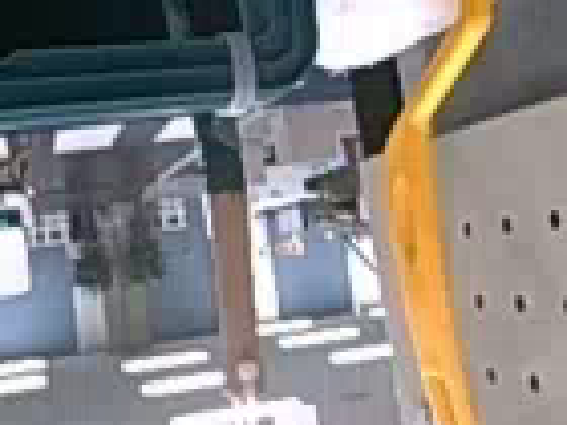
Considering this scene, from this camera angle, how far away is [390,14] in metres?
0.22

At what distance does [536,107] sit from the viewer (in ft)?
1.01

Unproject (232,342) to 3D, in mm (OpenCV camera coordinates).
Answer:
(-23, 56, 386)

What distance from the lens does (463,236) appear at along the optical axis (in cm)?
36.5

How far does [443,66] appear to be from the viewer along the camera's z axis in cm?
20.2

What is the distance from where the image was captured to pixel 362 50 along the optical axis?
0.24 metres

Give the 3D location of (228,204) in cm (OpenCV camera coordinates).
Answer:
(-2.5, -0.4, 38.8)

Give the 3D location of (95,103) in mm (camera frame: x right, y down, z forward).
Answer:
(-37, -21, 167)

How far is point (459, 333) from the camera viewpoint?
1.241ft

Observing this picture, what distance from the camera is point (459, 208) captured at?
363 mm

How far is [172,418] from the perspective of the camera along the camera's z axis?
444.6 cm

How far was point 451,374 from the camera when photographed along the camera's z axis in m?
0.22
